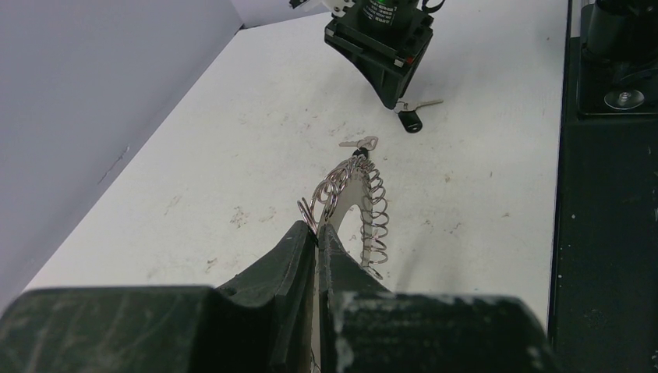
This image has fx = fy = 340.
**Question:** the camera and the point at [543, 278] less than 20 cm apart?
**Answer:** No

**Question:** Has the point at [74, 46] got more than 90 cm of space between it and the camera?
**Answer:** No

**Question:** For this image, determine the depth of the point at [645, 140]. In centimetres, please. Round it.
**Answer:** The point at [645, 140] sits 30 cm from the camera.

**Question:** What depth does the camera see the point at [436, 120] at in centimetres? Round it.
**Answer:** The range from the camera to the point at [436, 120] is 42 cm.

**Question:** Check: the point at [509, 88] nearer than 24 cm to camera?
**Answer:** No

**Question:** Please determine whether the point at [214, 33] is closer to the camera than the point at [211, 147].
**Answer:** No

**Question:** how far is the point at [74, 46] from the point at [543, 278] in real life
In centimetres, please. Round it.
**Answer:** The estimated distance from the point at [74, 46] to the point at [543, 278] is 78 cm.

**Question:** Between the point at [509, 88] and the point at [214, 33], how far is it in centimetres? Round it.
**Answer:** The straight-line distance between the point at [214, 33] and the point at [509, 88] is 73 cm.

